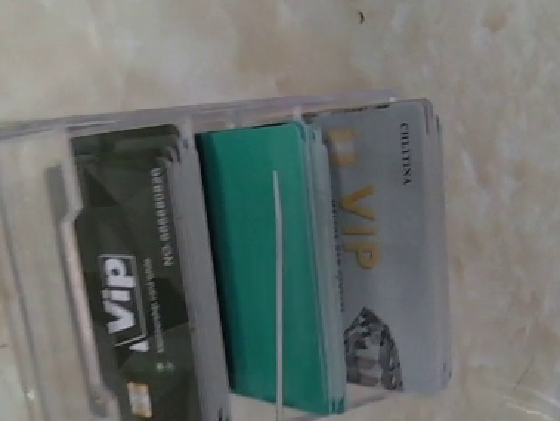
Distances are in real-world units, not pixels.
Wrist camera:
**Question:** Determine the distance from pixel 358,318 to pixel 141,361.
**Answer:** ~7.2 centimeters.

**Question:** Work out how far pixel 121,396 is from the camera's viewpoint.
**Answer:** ~18.5 centimeters.

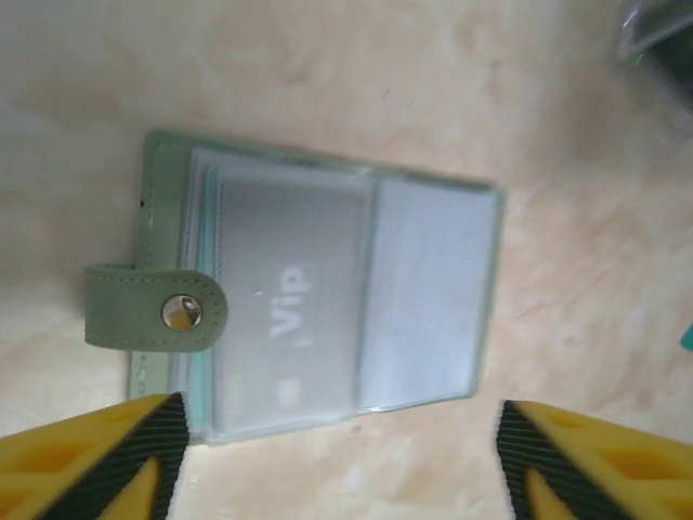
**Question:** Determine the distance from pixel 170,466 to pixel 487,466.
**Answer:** ~20.1 centimeters.

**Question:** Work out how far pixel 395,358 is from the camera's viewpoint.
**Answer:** ~18.6 centimeters.

